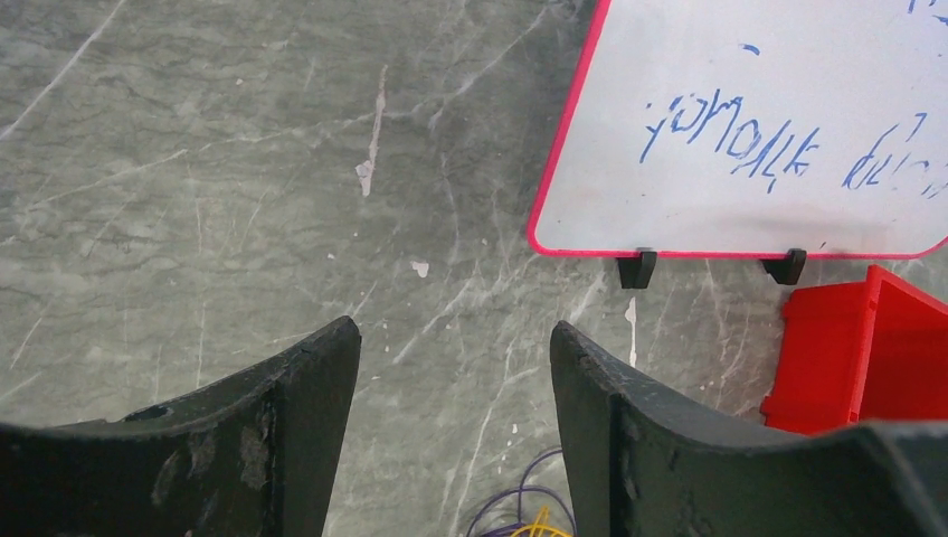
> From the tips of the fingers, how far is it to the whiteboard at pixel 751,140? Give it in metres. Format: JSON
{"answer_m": 0.28}
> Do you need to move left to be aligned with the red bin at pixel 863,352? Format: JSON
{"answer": false}
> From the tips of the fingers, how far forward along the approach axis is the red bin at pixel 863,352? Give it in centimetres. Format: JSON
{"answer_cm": 10}
